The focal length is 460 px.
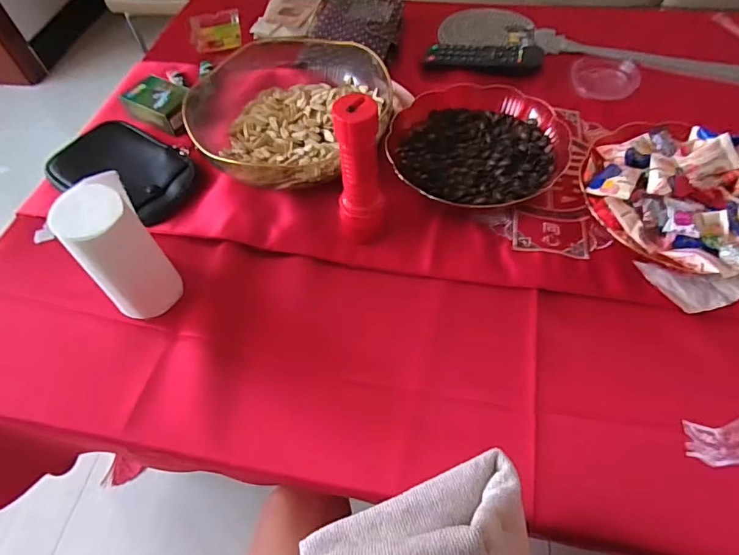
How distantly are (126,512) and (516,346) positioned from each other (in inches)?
27.73

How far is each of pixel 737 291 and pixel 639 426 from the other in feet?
0.610

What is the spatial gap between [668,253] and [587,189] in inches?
3.79

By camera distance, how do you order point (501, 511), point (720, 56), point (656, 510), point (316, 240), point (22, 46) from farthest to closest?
point (22, 46)
point (720, 56)
point (316, 240)
point (656, 510)
point (501, 511)

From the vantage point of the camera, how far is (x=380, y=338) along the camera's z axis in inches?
17.87

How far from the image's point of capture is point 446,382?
42.9cm

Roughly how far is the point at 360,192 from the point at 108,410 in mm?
312

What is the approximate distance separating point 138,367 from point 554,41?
0.675 metres

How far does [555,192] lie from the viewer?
527mm

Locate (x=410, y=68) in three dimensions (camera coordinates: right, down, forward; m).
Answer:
(0.057, -0.291, 0.646)

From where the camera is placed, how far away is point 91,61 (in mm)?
1266

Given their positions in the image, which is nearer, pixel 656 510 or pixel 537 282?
pixel 656 510

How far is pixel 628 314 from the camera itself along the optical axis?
1.441 feet

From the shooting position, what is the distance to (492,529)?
0.940 feet

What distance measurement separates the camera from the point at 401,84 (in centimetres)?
62.1

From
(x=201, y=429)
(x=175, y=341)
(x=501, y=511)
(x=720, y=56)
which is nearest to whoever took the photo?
(x=501, y=511)

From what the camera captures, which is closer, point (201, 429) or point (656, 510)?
point (656, 510)

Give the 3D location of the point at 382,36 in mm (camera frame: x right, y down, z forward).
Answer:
(18, -340, 656)

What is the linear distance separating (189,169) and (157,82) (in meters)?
0.146

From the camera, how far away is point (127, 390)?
433 mm

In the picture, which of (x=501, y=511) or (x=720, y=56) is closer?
(x=501, y=511)

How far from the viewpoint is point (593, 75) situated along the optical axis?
612mm

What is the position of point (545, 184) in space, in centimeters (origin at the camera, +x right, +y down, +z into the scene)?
(18.9, -10.0, 50.0)
